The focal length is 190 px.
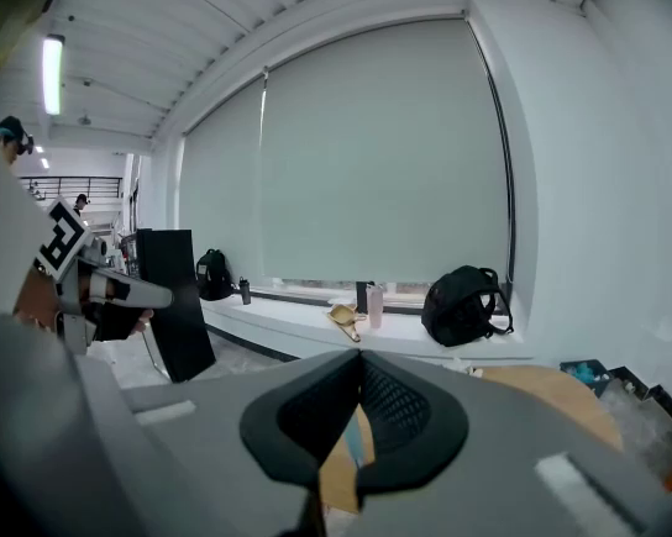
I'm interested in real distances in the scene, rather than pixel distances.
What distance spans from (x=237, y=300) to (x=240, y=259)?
37.9 cm

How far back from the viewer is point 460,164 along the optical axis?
0.788m

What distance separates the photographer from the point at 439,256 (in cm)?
93.8

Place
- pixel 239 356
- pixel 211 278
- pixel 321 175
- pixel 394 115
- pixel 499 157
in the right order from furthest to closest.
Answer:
pixel 211 278 → pixel 239 356 → pixel 321 175 → pixel 394 115 → pixel 499 157

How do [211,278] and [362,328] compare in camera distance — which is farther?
[211,278]

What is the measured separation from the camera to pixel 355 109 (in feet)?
3.155

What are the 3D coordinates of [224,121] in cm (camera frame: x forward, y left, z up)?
(153.3, 123.4, 151.5)

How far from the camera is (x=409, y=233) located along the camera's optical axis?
98.6cm

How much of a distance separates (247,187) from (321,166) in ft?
2.453

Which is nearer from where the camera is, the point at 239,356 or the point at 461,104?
the point at 461,104

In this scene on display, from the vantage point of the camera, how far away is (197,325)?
1.217 metres

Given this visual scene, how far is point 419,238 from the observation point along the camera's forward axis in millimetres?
967

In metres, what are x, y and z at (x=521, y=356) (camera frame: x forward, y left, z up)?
(0.610, -0.896, -0.455)

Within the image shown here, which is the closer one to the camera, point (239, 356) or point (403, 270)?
point (403, 270)

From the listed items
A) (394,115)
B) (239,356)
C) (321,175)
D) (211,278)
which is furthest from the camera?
(211,278)

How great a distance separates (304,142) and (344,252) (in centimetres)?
82.7

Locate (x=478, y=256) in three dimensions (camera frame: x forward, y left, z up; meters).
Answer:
(0.843, -0.774, 0.062)

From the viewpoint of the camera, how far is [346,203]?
1112mm

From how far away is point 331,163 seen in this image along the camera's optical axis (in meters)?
1.103

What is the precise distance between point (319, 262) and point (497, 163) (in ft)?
4.088

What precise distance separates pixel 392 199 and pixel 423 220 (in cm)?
21.4

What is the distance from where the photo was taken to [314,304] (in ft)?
4.811

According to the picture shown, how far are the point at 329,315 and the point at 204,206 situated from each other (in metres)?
1.850
